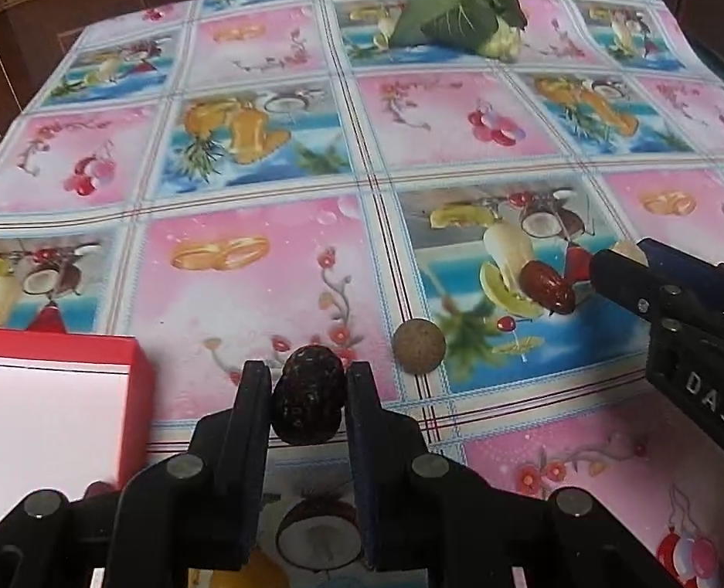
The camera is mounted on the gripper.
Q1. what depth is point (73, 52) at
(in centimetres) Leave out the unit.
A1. 41.1

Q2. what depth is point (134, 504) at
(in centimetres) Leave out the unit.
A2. 6.3

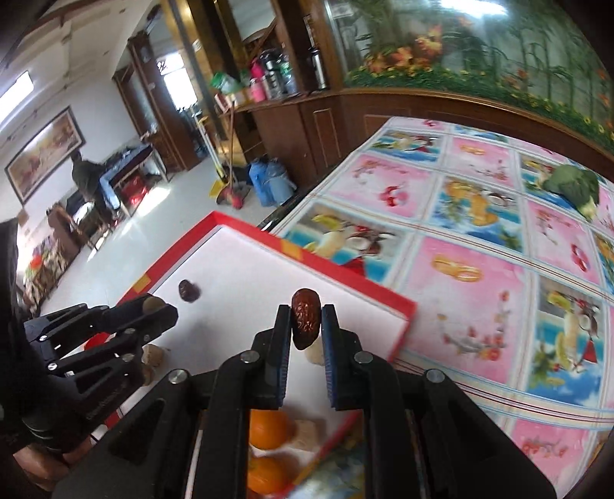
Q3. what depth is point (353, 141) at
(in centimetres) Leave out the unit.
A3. 130.9

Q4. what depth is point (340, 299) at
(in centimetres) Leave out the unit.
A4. 19.9

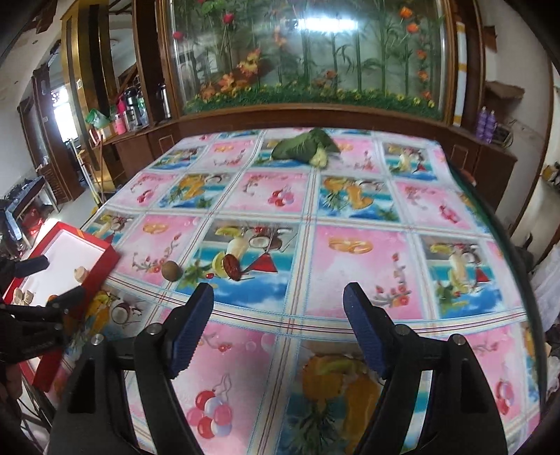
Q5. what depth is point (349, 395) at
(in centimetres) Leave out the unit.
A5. 12.6

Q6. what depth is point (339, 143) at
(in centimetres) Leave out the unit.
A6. 45.1

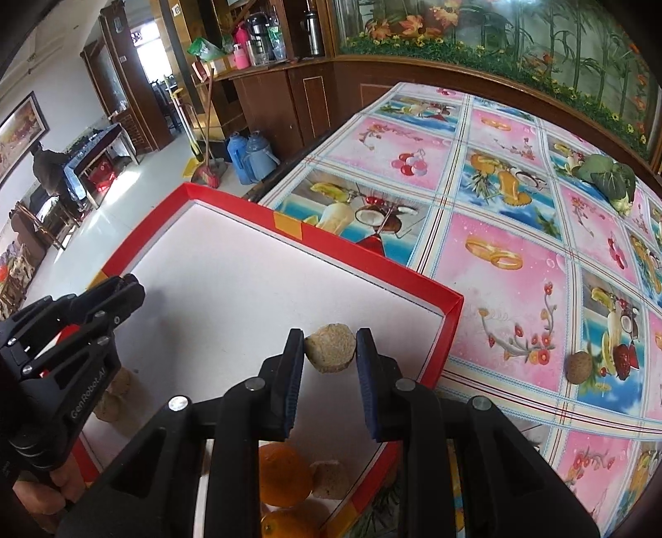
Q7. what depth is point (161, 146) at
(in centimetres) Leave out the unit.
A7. 258.6

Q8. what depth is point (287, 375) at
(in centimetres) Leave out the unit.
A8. 8.2

